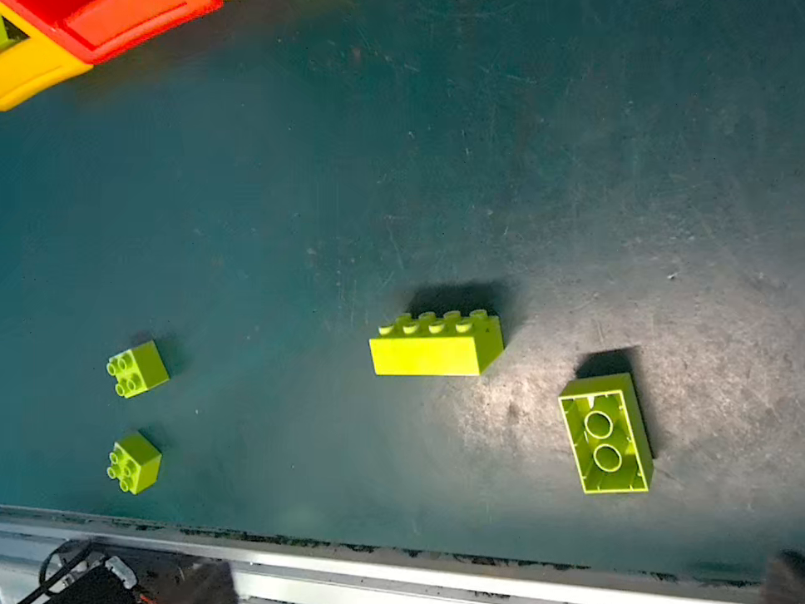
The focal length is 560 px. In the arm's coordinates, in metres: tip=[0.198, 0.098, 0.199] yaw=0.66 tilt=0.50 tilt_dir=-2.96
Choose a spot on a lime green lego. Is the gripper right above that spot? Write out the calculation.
Lime green lego: pixel (604, 422)
Spot straight below the gripper: (650, 291)
Offset right in the picture ≈ -0.015 m
Offset up in the picture ≈ -0.058 m
Picture right, in the arm's axes = (cos(yaw), sin(yaw)) = (cos(0.66), sin(0.66)) = (0.790, 0.613)
Picture up, in the arm's axes = (-sin(yaw), cos(yaw)) = (-0.613, 0.790)
Move = offset right · picture right + offset up · picture up = -0.015 · (0.790, 0.613) + (-0.058) · (-0.613, 0.790) = (0.024, -0.055) m
Goal = tip + move = (0.198, 0.098) + (0.024, -0.055) = (0.222, 0.043) m
Length of the move = √(0.024² + (-0.055)²) = 0.060 m
Lined up (within 0.02 m)? 0.060 ≥ 0.02, so no
